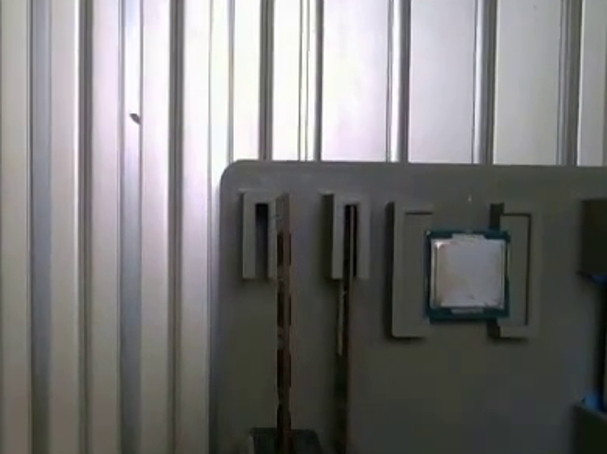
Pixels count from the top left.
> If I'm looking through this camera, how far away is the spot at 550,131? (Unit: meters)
The depth is 0.291 meters.
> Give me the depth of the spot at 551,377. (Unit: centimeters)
Depth: 28.4 centimeters.
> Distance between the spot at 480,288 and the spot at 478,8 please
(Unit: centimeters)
About 12.6 centimeters apart.
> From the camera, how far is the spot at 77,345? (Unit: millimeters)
The depth is 262 millimeters.
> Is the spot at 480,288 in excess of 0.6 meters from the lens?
no
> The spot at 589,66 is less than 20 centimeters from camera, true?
no
